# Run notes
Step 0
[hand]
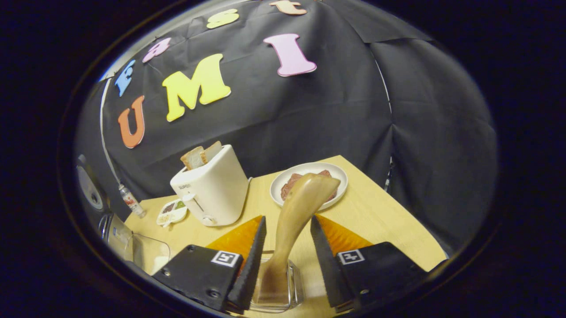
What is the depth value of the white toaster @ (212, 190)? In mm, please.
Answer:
About 258 mm.
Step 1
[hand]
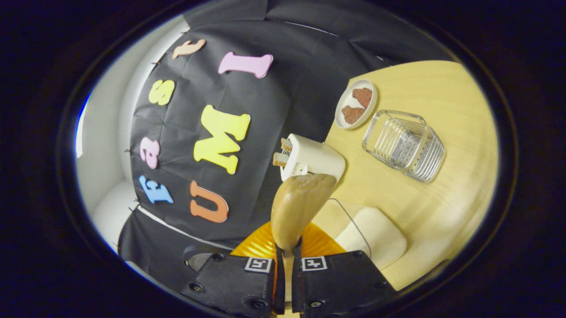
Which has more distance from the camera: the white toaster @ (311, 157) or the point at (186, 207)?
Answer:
The point at (186, 207).
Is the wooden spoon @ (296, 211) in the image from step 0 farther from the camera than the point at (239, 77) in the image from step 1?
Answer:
No.
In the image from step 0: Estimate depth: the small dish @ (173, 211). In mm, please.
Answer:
About 360 mm.
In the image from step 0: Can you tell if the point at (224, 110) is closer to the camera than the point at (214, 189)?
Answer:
No.
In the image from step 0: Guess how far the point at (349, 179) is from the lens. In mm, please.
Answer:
About 360 mm.
